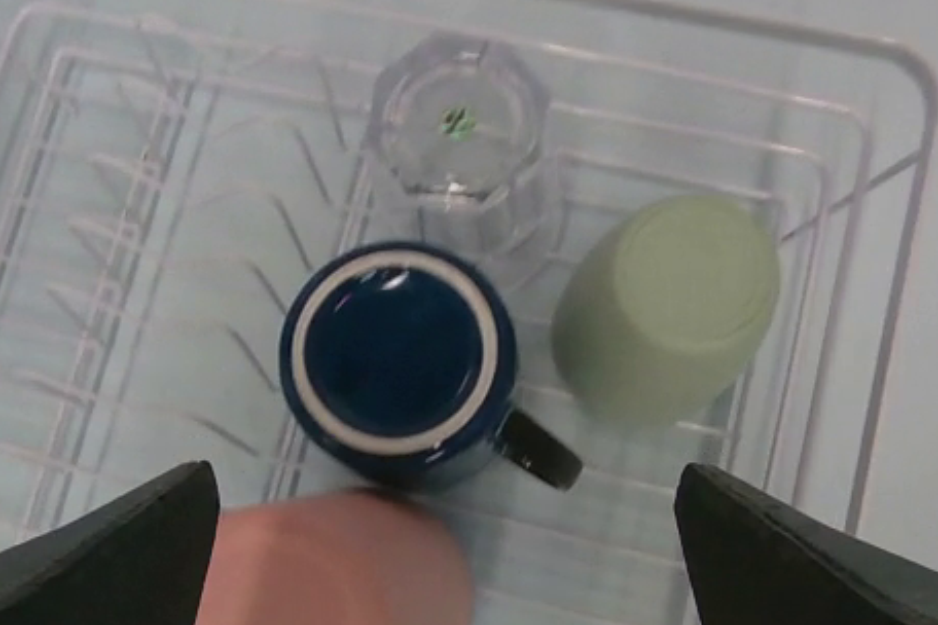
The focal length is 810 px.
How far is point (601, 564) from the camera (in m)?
0.359
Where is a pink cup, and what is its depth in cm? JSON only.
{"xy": [340, 595], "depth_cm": 18.7}
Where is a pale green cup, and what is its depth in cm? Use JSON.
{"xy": [663, 315], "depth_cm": 24.8}
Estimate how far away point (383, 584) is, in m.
0.194
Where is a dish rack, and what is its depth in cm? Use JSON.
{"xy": [75, 167], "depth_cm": 41.3}
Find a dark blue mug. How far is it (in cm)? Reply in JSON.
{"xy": [398, 362], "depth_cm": 27.3}
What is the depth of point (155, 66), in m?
0.416
